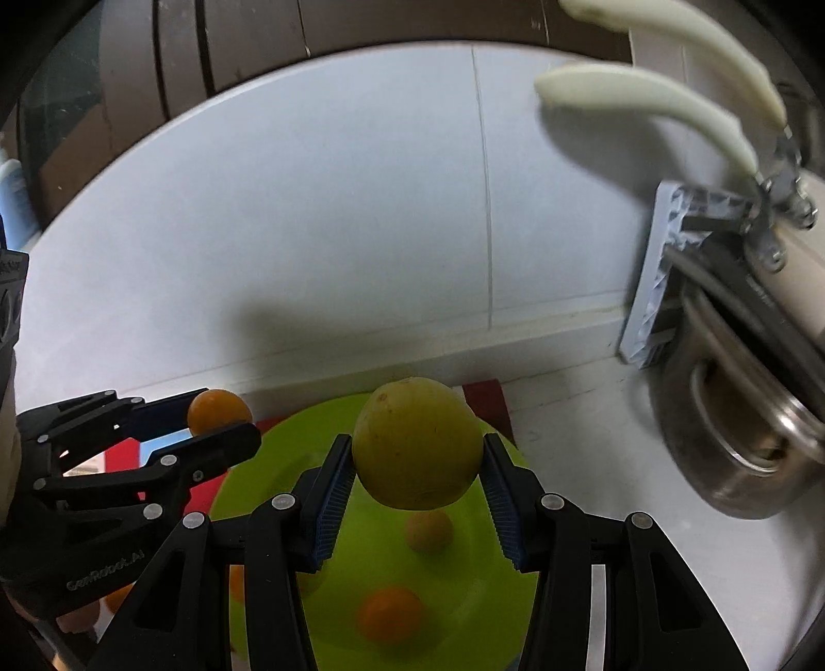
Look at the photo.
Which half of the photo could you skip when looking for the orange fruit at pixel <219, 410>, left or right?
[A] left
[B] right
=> B
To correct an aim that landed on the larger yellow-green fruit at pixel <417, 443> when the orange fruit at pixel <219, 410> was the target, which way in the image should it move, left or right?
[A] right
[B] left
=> B
